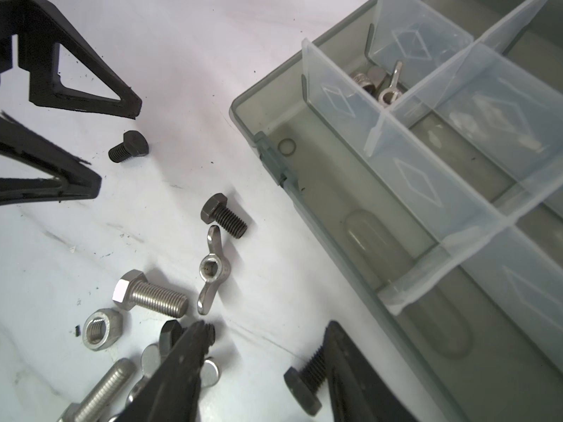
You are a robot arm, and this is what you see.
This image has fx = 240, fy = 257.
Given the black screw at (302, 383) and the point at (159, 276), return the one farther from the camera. The point at (159, 276).
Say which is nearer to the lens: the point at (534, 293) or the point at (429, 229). The point at (534, 293).
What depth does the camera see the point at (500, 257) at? Approximately 5.0 in.
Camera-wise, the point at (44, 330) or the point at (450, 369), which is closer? The point at (450, 369).
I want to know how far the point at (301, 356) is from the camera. Approximately 6.3 in.
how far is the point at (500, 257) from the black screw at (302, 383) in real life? Approximately 4.7 in.
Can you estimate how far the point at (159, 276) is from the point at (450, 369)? Approximately 7.9 in.
